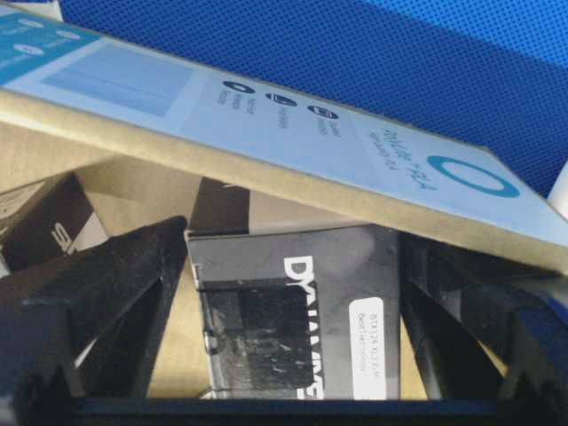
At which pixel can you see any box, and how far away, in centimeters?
(x=296, y=311), 12.4 cm
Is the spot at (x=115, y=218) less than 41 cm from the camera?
yes
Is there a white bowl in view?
no
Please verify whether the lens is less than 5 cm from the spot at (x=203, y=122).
no
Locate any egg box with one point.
I can't see the egg box here.
